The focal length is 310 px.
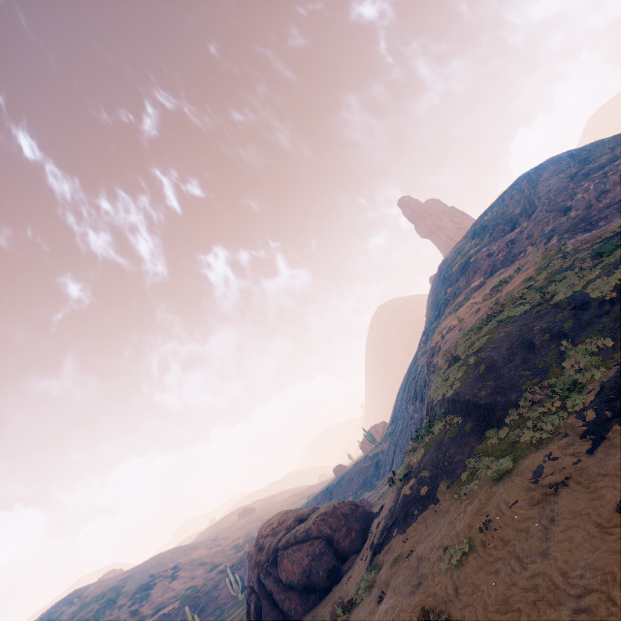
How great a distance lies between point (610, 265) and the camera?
52.1 feet

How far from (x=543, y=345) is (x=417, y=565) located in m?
11.4

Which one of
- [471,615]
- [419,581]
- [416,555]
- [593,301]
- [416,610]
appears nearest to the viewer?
[471,615]

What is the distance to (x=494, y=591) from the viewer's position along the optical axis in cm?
735

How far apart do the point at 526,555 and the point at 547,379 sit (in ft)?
27.1

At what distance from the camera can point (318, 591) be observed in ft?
56.5

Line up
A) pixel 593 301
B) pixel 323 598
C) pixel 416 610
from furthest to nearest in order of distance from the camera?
pixel 323 598 > pixel 593 301 > pixel 416 610

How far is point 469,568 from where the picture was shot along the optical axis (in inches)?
338

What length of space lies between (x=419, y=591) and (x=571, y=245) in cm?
2652

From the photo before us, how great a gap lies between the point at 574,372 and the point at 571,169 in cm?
4288

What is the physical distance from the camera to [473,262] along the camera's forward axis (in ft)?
148

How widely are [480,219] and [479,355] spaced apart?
2125 inches

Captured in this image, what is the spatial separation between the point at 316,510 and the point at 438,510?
971 cm

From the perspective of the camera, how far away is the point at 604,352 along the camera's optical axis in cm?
1218

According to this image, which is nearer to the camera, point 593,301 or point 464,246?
point 593,301

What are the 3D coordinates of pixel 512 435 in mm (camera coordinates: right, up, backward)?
(8094, -4988, -12422)

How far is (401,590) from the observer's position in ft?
33.5

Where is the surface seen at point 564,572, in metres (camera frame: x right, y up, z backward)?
(5.27, -5.45, -6.45)

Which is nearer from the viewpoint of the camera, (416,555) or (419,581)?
(419,581)

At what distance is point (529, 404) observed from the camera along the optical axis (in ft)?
42.5

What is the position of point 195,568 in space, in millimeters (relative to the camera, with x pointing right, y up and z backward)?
(-22462, -50326, -60656)

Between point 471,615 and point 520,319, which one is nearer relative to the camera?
point 471,615

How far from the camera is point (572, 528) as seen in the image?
24.0 ft
